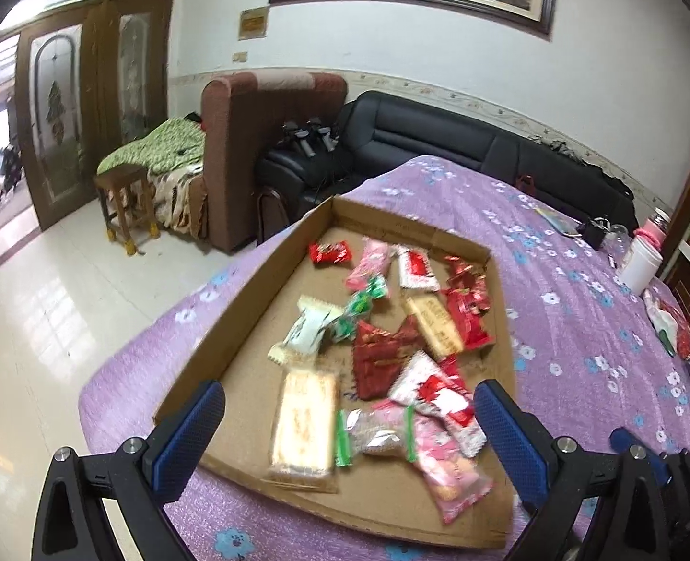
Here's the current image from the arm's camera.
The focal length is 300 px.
Where in the image do you see the black sofa, and how far from the camera (in centimeters)?
Answer:
(448,135), 137.0 centimetres
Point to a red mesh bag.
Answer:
I can't see the red mesh bag here.
For this image, determine the depth of pixel (105,377). Answer in centimeters. Answer in a sentence.
Answer:
The z-distance from the camera to pixel (105,377) is 16.4 centimetres.
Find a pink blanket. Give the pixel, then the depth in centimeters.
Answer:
I can't find the pink blanket in this picture.
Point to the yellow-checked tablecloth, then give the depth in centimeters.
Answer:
I can't tell, because I don't see any yellow-checked tablecloth.
In terms of distance to the camera, which is greater: the beige biscuit pack at (304,423) or pixel (480,122)? Answer in a sentence.
Answer:
Of the beige biscuit pack at (304,423) and pixel (480,122), the more remote from the camera is pixel (480,122).
Checking: how far is the brown armchair from my camera right now? Answer in centimeters. Answer in a sentence.
Answer:
The camera sees the brown armchair at a depth of 121.5 centimetres.
Where in the image do you see a purple flowered tablecloth, and how far from the camera (in centimeters)?
Answer:
(568,279), 37.4 centimetres
